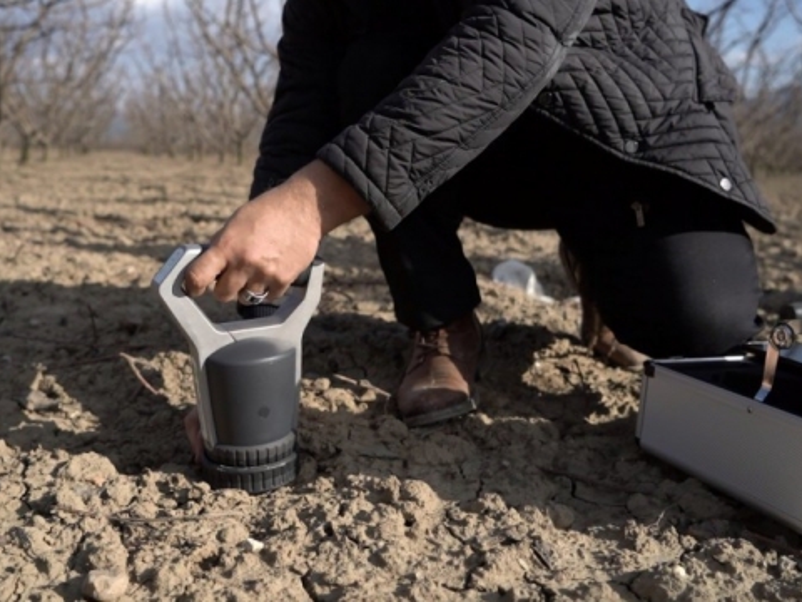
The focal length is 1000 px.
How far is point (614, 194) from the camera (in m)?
1.178
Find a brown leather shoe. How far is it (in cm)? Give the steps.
Position in the image: (595, 325)
Edges: (557, 248), (629, 370)
Size in the image = √((629 - 557)² + (370 - 248)²) = 142 px
Actual size ≈ 19.4 cm
Depth = focal length · actual size / size in the image = 1000 · 19.4 / 142 = 136.6 cm
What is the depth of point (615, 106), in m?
1.065
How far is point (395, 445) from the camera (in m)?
1.097
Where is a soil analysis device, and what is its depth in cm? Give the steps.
Position in the image: (244, 378)
Edges: (201, 246), (261, 492)
Size in the image = √((261 - 201)² + (492 - 246)²) = 253 px
Actual size ≈ 24.0 cm
Depth = focal length · actual size / size in the image = 1000 · 24.0 / 253 = 94.9 cm
